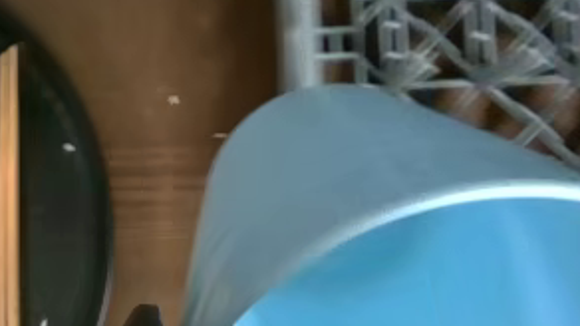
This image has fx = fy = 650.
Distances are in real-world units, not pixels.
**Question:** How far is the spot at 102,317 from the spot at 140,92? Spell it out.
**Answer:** Fourteen centimetres.

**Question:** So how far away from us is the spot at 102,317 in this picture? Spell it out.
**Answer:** Forty centimetres.

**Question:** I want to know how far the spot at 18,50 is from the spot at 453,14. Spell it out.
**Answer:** Twenty-seven centimetres.

